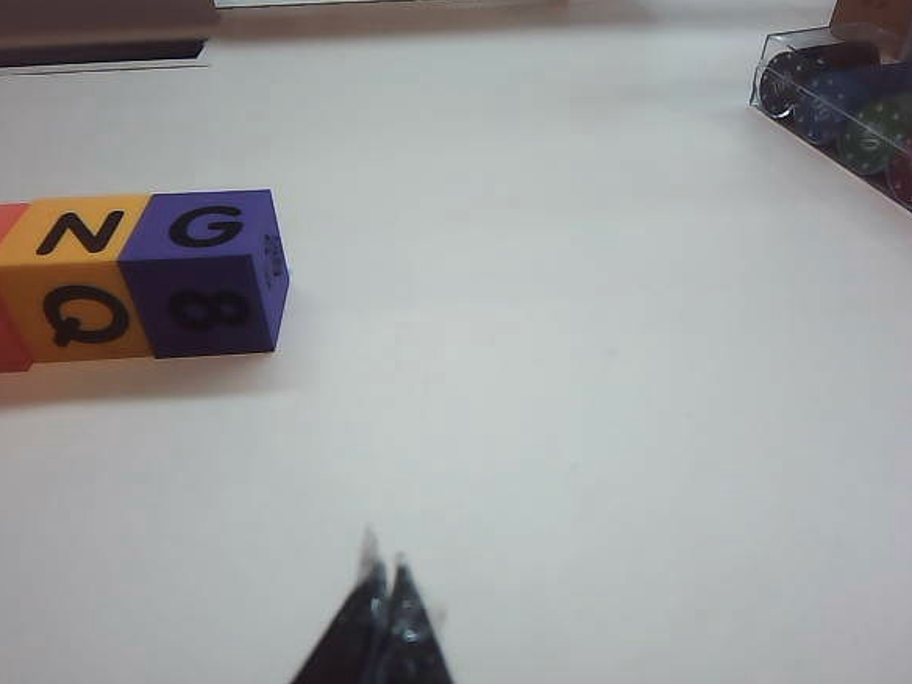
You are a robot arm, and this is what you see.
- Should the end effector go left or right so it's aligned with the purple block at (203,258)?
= left
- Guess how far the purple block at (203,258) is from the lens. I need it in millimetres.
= 270
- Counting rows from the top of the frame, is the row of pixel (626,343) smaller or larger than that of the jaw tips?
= smaller
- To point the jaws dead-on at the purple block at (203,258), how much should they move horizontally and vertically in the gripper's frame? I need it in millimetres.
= 90 to the left, 44 down
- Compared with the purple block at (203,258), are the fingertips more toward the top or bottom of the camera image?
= bottom
